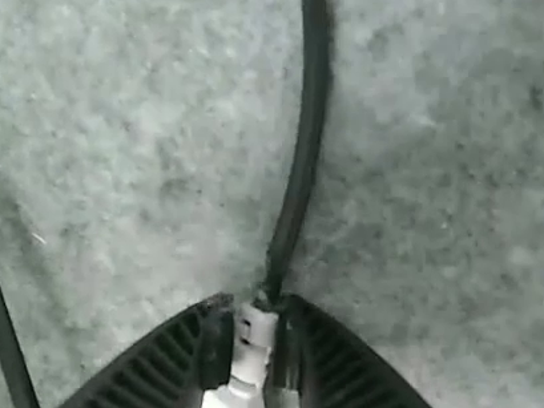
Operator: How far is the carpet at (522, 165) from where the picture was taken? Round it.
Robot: approx. 4 in
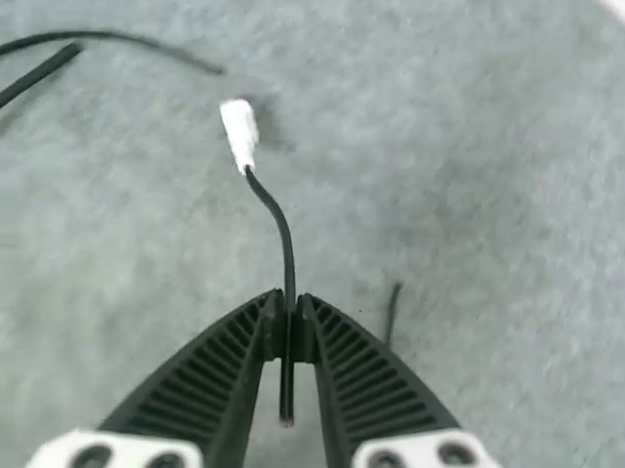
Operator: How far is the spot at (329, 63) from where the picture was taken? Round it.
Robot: approx. 10 in
